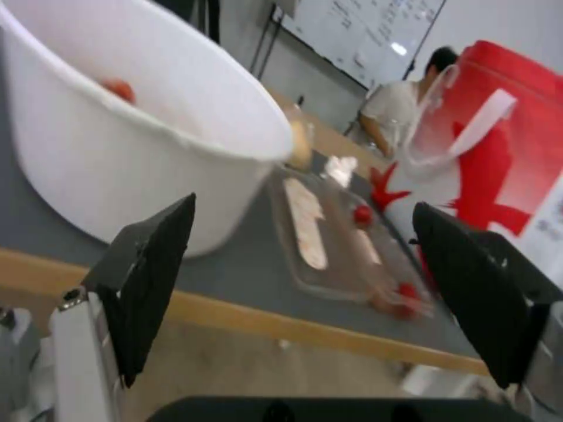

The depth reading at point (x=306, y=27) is 272.9 cm.
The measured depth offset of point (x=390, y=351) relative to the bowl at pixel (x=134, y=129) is 16.5 cm.
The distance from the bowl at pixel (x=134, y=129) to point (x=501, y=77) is 44.7 cm.
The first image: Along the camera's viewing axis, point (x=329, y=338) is 29.4 cm out.
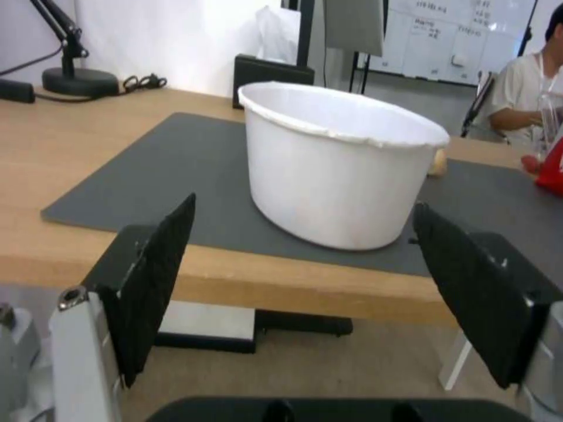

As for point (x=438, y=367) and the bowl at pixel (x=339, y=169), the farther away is point (x=438, y=367).
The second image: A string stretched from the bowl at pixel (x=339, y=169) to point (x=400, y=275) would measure 10.2 cm.
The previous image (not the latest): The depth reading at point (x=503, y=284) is 7.9 cm.
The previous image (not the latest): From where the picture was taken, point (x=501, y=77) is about 37.8 cm away.
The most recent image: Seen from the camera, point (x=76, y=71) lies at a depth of 65.4 cm.
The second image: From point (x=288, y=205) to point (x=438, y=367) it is 131.2 cm.
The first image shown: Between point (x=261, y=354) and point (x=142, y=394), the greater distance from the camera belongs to point (x=261, y=354).
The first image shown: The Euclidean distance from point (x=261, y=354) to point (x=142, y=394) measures 49.5 cm.
